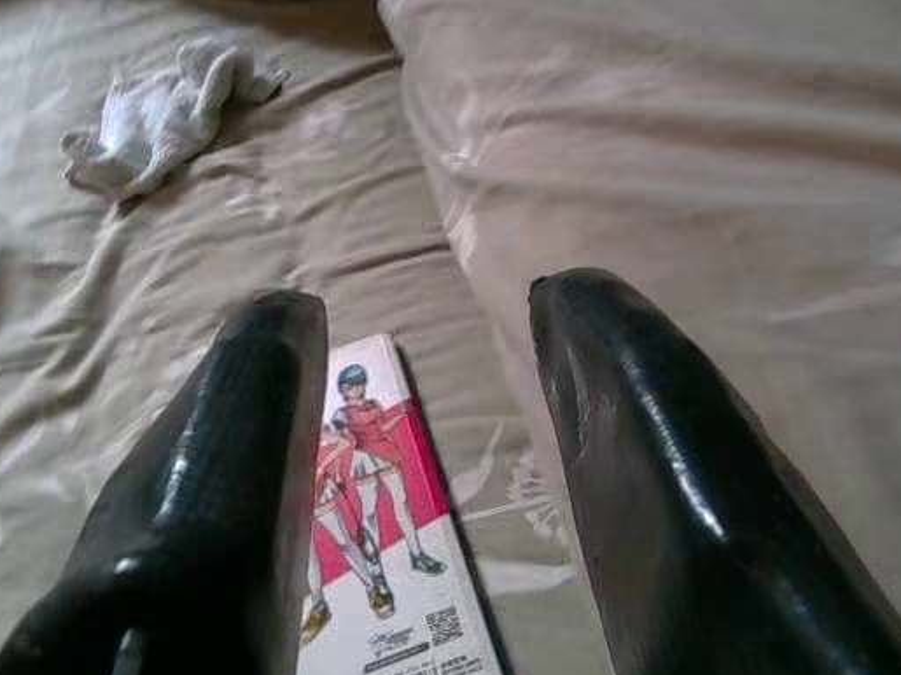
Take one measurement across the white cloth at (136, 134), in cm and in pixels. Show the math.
Real span ≈ 18.2 cm
Edges: (74, 185), (244, 47)
Span in the image = sqrt((244 - 74)^2 + (185 - 47)^2) = 219 px
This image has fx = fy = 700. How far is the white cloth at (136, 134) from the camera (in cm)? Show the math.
Depth = focal length * real span / span in the image = 700 * 18.2 / 219 = 58.2 cm
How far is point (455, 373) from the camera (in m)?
0.380
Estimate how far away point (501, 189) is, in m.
0.333
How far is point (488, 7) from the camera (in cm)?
41.3
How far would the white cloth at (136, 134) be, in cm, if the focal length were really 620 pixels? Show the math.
Depth = focal length * real span / span in the image = 620 * 18.2 / 219 = 51.5 cm
